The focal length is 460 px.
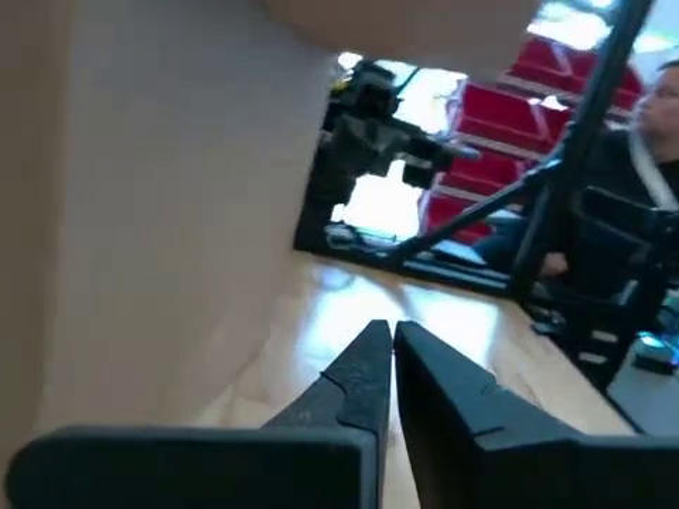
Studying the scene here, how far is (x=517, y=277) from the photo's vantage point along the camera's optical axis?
736 millimetres

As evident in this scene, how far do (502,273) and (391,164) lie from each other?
1.084ft

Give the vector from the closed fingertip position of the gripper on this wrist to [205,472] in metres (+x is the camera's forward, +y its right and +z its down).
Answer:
(-0.074, -0.021, -0.003)

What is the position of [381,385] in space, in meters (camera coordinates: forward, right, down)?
(0.071, 0.007, 0.020)

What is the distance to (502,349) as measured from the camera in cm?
56.4

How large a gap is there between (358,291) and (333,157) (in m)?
0.182

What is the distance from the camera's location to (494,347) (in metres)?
0.560

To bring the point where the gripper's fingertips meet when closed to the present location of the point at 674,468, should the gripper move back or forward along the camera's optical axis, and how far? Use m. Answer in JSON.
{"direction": "back", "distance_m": 0.074}

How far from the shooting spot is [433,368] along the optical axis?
0.077 meters

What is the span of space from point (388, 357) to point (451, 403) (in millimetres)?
21

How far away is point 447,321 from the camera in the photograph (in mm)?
597

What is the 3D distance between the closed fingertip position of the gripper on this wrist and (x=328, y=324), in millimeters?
395

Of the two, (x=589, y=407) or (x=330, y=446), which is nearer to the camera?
(x=330, y=446)

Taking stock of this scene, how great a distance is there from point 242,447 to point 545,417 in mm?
45

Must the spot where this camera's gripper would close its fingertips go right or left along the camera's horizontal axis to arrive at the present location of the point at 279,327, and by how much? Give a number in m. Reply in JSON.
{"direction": "left", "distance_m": 0.072}

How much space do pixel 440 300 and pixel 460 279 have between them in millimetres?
89

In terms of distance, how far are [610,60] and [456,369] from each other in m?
0.739

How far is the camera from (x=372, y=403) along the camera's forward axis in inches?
2.56

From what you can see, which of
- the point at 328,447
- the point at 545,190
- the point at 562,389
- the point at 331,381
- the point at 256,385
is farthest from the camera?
the point at 545,190

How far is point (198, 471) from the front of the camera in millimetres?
35

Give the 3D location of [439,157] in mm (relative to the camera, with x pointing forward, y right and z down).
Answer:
(564, 123, -119)

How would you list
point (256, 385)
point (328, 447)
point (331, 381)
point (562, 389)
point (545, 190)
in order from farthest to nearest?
1. point (545, 190)
2. point (562, 389)
3. point (256, 385)
4. point (331, 381)
5. point (328, 447)

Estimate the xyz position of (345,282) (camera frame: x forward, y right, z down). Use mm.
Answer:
(628, 9, 38)

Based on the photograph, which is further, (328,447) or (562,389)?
(562,389)

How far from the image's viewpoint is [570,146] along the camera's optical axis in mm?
685

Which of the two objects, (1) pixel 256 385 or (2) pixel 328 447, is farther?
(1) pixel 256 385

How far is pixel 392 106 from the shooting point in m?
0.565
